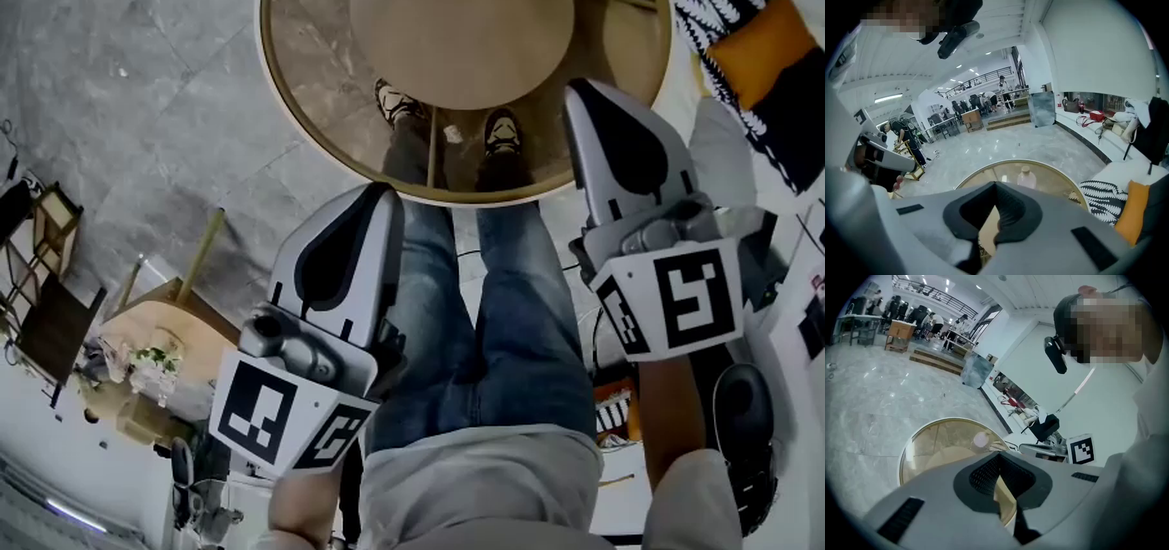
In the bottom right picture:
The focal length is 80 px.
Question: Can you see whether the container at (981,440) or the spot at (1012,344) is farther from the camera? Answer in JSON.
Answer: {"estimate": "spot at (1012,344)"}

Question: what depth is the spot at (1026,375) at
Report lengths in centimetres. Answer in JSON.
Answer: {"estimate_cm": 158.6}

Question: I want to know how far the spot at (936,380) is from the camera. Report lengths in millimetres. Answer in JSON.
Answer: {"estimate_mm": 1259}

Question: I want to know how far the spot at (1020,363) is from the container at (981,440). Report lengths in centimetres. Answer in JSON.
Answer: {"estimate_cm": 190.3}

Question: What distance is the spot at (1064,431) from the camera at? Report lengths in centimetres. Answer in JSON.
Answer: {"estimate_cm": 112.6}

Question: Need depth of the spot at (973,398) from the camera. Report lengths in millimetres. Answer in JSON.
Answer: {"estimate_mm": 1683}

